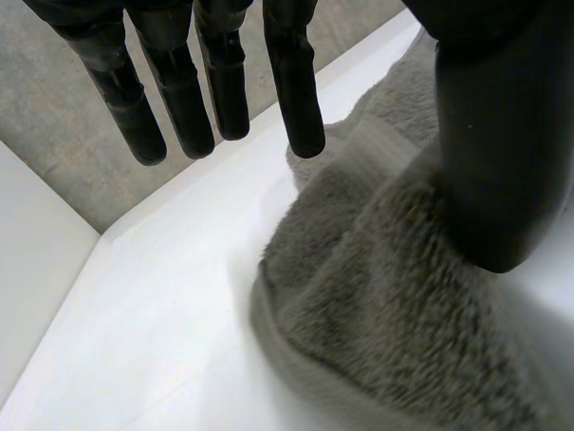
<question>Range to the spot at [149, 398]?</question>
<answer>Approximately 0.228 metres.</answer>
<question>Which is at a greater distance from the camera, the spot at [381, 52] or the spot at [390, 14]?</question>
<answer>The farther one is the spot at [390, 14].</answer>
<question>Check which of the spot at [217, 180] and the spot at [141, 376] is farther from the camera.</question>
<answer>The spot at [217, 180] is deeper.</answer>
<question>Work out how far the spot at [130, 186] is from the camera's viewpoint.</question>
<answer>Estimated at 0.679 metres.</answer>
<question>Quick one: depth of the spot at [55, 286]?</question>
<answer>0.504 metres or so.</answer>
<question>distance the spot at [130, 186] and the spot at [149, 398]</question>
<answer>approx 0.521 metres</answer>
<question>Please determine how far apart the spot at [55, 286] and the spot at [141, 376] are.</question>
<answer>0.333 metres or so.</answer>
